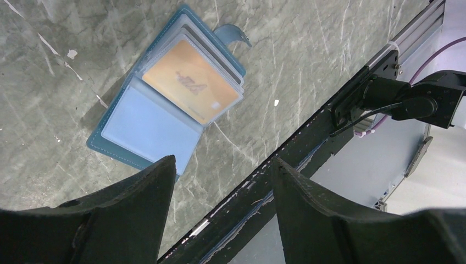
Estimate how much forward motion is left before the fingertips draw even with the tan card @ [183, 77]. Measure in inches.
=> 4.0 inches.
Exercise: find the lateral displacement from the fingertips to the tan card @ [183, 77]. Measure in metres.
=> 0.041 metres left.
